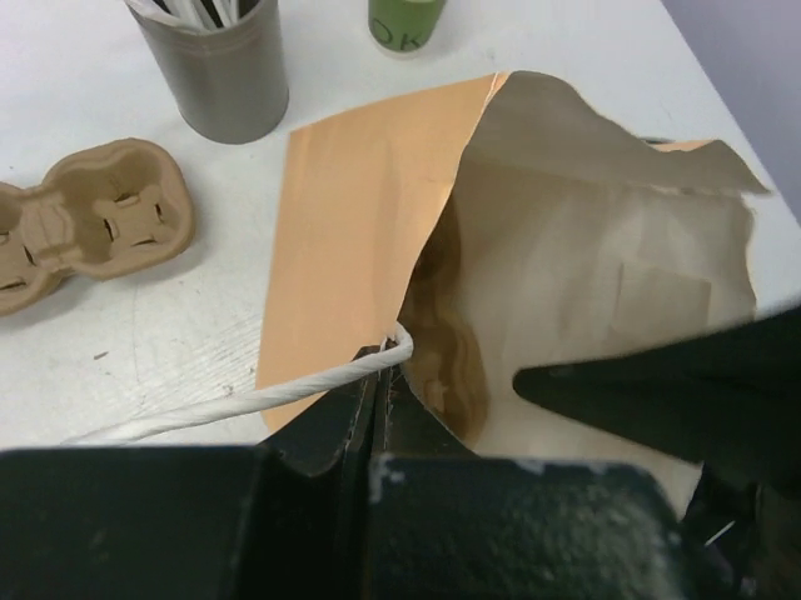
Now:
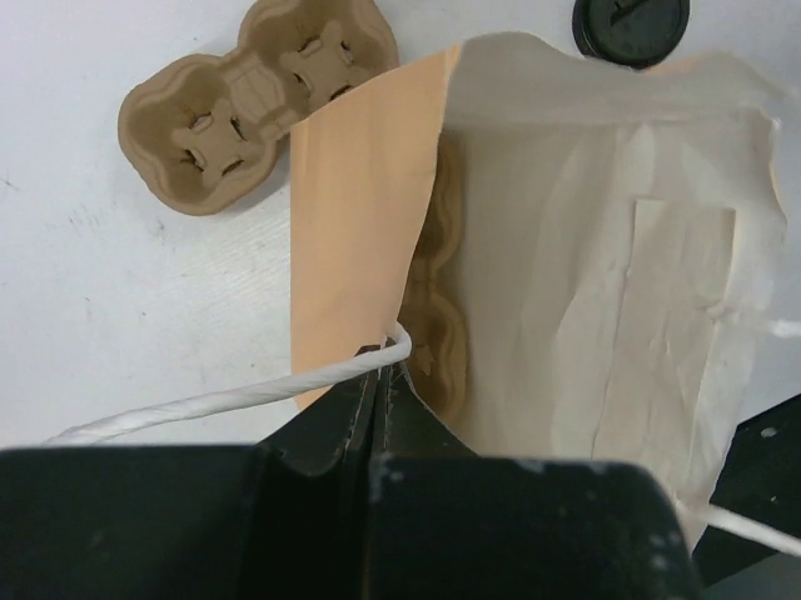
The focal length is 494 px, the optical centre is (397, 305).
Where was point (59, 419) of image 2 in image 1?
out of view
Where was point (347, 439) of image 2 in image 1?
on the gripper
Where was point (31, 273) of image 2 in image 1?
out of view
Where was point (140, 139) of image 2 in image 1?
out of view
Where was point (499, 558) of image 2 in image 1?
on the gripper
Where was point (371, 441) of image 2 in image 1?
on the gripper
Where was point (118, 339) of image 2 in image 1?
out of view
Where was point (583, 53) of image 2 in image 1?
hidden
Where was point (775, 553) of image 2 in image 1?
out of view
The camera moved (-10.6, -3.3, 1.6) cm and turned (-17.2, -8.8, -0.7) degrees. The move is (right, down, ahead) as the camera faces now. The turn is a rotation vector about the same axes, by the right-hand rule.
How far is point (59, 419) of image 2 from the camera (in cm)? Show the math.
Match in image 1: out of view, so can't triangulate
Depth ≈ 45.3 cm
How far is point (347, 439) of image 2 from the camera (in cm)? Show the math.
Match in image 1: it moves with the camera, so can't triangulate
Depth ≈ 8.1 cm
